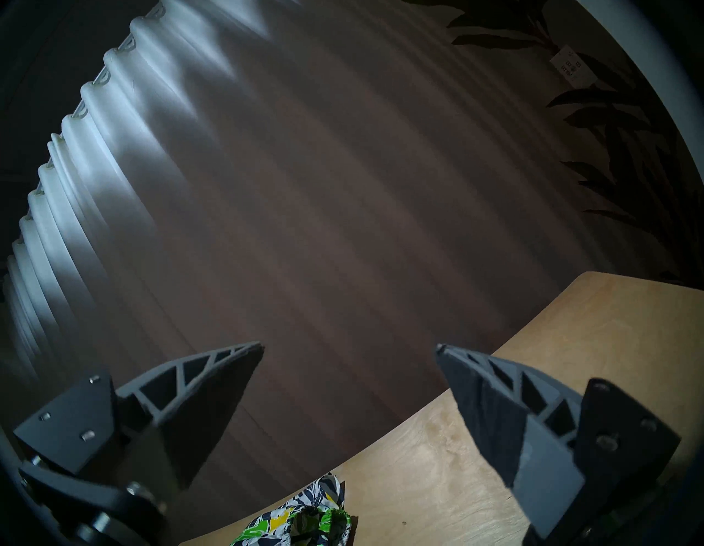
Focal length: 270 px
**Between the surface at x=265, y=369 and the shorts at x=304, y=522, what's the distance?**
Roughly 75 centimeters in a straight line.

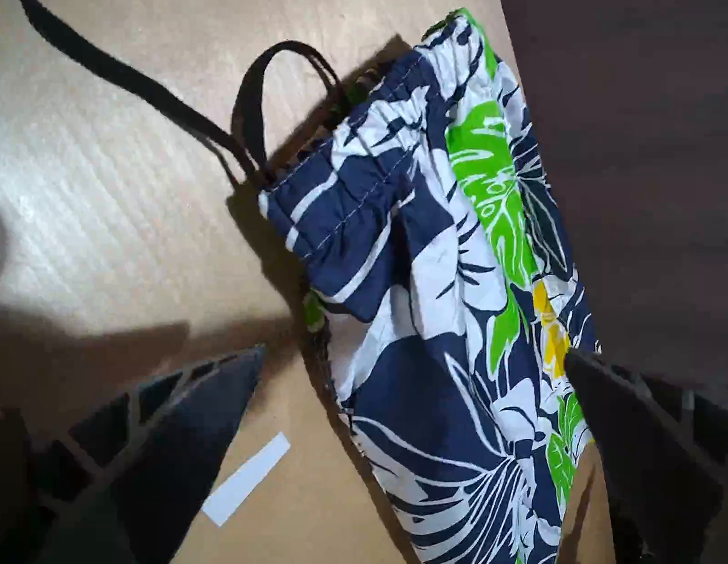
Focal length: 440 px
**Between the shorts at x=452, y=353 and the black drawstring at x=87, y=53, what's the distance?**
Roughly 18 centimeters in a straight line.

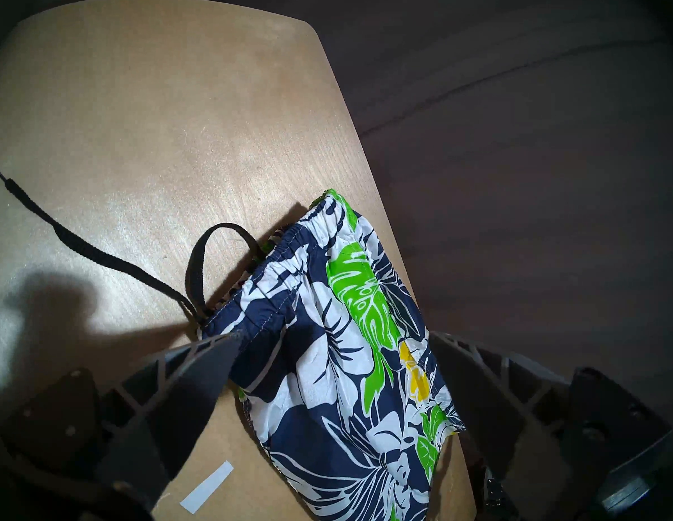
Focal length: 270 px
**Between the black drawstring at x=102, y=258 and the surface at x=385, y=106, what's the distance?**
Roughly 86 centimeters in a straight line.

